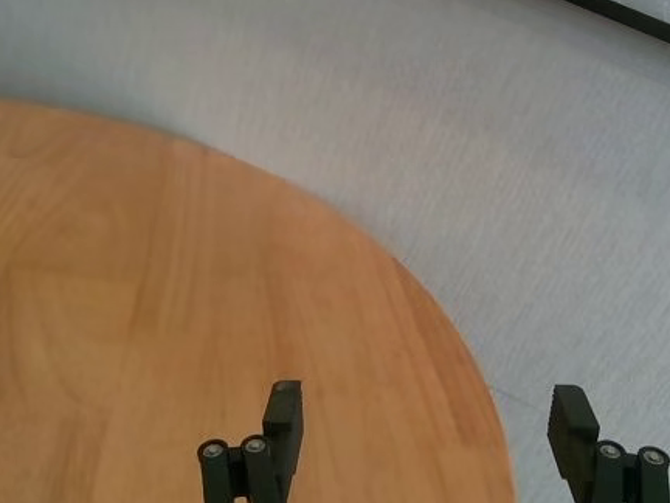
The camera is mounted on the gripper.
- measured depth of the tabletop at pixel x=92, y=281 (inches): 15.4
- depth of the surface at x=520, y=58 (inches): 18.7
